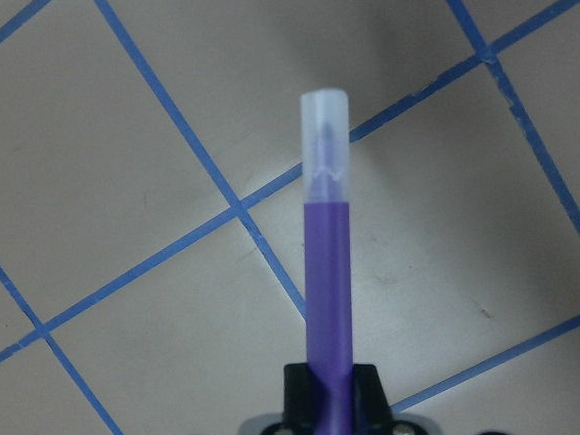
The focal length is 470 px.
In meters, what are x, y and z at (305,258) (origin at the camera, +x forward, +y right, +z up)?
(0.157, 0.005, -0.014)

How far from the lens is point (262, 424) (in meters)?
0.114

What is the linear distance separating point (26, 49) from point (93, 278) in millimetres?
216

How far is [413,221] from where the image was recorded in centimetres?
41.0

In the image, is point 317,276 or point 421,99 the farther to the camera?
point 421,99

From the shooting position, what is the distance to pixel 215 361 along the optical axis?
1.516ft

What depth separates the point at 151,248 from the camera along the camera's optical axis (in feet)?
1.463

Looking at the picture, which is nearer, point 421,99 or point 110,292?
point 421,99

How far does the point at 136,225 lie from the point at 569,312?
0.394 meters

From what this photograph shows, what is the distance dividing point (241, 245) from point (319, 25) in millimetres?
199

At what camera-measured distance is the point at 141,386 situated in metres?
0.479

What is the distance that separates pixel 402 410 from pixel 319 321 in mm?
346

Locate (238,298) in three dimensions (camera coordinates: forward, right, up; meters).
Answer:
(0.445, -0.048, -0.076)

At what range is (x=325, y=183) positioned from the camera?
15.4 centimetres

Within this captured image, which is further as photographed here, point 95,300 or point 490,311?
point 95,300

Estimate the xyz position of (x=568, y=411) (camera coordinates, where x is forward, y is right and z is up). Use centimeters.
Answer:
(42.7, 25.4, -17.7)

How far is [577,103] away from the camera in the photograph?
14.73 inches

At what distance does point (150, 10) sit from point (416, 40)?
0.221m

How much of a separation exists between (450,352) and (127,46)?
0.393m

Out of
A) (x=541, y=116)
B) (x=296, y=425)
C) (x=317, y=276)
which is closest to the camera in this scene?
(x=296, y=425)

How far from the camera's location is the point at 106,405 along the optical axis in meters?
0.489

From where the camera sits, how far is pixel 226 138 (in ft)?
1.363

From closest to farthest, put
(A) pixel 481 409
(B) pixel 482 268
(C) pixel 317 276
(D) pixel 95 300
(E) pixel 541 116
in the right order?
(C) pixel 317 276
(E) pixel 541 116
(B) pixel 482 268
(A) pixel 481 409
(D) pixel 95 300
